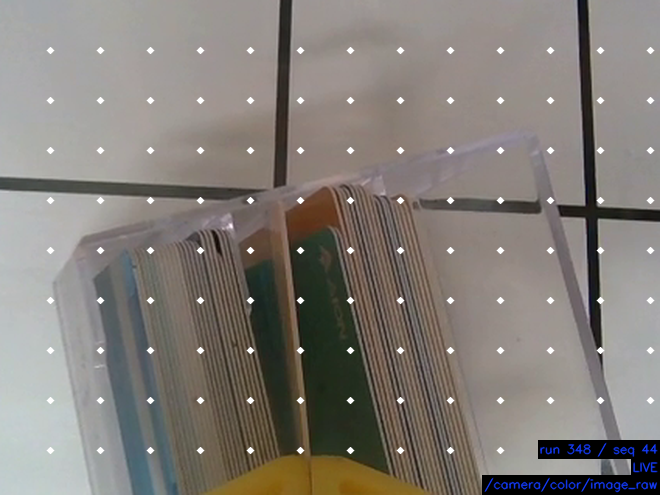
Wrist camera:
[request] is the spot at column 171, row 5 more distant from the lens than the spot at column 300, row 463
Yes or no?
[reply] yes
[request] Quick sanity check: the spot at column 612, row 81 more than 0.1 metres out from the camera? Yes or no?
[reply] yes
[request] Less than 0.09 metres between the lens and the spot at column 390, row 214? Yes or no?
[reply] no
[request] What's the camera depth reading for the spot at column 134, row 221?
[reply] 0.178 metres
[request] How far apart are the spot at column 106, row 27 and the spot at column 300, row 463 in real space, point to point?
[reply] 0.154 metres
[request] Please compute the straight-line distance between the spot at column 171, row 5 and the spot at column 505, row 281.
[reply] 0.134 metres
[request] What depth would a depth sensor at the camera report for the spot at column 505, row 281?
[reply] 0.192 metres
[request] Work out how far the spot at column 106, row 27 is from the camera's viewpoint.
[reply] 0.186 metres
